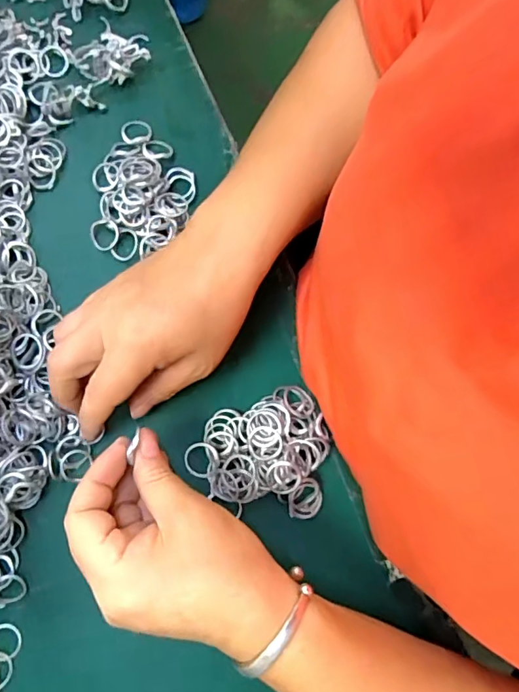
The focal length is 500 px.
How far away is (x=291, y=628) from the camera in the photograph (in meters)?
0.207

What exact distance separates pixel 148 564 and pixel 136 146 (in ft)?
0.931

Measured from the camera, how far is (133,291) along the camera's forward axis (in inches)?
10.39

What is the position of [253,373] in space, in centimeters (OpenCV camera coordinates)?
(-0.9, 2.0, 33.8)

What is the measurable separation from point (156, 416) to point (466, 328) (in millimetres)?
188

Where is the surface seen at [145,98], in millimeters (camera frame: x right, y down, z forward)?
(-89, -179, 375)

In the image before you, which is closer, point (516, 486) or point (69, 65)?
point (516, 486)

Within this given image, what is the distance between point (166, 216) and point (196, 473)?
16.9cm

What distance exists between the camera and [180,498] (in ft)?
0.732

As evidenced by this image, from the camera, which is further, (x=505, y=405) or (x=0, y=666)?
(x=0, y=666)

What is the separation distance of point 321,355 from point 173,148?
187 mm

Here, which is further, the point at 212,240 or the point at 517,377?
the point at 212,240

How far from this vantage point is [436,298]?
224 mm

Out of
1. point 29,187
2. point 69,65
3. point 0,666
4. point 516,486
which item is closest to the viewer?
point 516,486

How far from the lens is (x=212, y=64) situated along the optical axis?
120.0 cm

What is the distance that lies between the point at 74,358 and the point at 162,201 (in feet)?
0.438

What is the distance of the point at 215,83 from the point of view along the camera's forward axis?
1.200 meters

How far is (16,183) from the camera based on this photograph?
0.326 meters

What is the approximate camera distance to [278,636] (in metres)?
0.205

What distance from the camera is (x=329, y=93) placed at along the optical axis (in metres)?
0.305

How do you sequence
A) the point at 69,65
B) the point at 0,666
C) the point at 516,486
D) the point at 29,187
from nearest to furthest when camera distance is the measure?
1. the point at 516,486
2. the point at 0,666
3. the point at 29,187
4. the point at 69,65

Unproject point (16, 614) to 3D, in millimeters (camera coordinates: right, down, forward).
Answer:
(-147, 162, 268)

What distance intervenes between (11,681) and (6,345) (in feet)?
0.659
